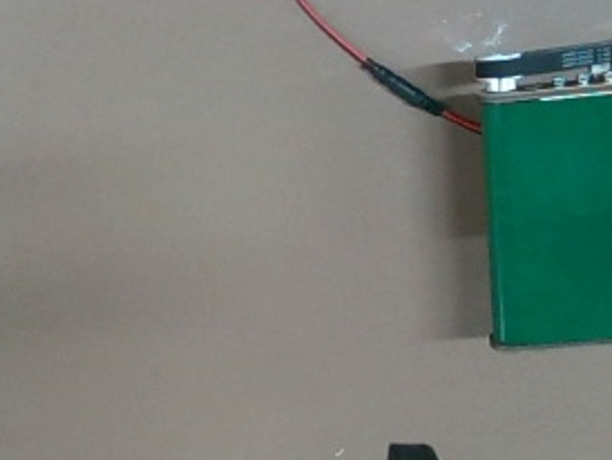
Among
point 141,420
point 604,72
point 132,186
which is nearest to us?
point 604,72

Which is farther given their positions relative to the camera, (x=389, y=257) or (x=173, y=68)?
(x=389, y=257)

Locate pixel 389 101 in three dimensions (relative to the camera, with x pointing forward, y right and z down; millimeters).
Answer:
(573, 53, -85)

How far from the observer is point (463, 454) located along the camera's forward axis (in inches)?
25.48

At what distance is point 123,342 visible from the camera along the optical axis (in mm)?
607

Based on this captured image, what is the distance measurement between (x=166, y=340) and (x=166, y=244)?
7.0cm

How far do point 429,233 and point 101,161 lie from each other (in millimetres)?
226

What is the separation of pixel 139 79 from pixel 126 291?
0.15 meters

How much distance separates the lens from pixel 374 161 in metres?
0.58

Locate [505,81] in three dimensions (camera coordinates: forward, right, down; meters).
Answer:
(0.511, 0.114, -0.086)

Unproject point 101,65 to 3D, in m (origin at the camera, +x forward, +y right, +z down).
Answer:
(0.553, -0.135, -0.108)

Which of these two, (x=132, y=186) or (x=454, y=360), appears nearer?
(x=132, y=186)

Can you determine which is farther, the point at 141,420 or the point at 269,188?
the point at 141,420

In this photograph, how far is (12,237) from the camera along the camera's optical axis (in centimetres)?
58.1

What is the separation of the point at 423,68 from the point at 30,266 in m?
0.30

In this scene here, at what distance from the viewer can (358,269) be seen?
60.4 cm

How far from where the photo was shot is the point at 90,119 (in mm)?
562

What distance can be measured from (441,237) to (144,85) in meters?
0.22

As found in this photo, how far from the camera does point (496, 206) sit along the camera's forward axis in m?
0.53

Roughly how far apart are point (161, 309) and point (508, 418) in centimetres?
25.3

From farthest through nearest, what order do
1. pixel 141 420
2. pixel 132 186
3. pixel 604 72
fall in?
pixel 141 420 → pixel 132 186 → pixel 604 72

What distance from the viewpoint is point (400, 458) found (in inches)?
5.84

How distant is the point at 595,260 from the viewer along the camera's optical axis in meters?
0.54
